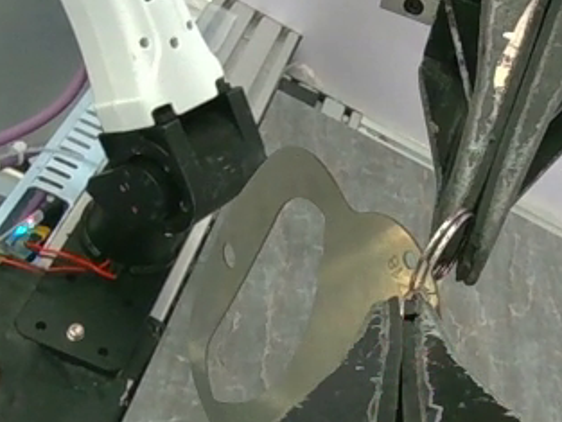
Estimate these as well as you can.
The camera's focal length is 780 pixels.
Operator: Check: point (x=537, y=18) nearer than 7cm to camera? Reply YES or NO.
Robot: NO
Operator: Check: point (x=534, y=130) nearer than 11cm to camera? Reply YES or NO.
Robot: NO
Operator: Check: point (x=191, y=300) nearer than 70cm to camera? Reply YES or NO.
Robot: YES
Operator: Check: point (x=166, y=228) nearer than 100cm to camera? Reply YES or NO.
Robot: YES
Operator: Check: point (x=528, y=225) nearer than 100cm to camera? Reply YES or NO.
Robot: YES
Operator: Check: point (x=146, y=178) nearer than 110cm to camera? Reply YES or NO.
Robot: YES
